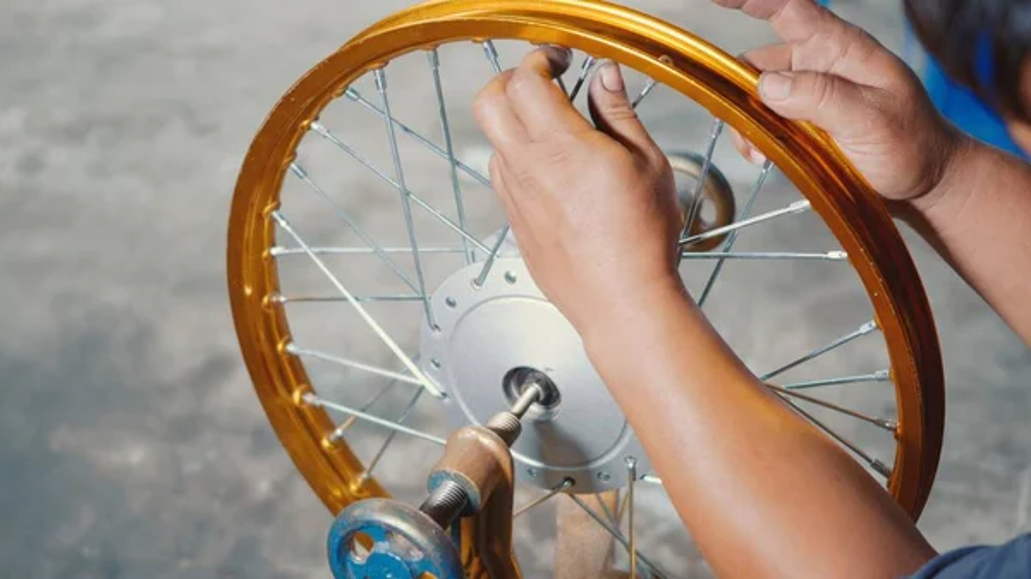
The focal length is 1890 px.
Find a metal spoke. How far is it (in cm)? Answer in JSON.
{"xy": [404, 193], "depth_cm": 108.5}
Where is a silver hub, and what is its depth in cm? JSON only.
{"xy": [512, 358], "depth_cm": 106.9}
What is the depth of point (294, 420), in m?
1.190
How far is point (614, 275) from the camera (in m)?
0.869
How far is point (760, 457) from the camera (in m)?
0.837
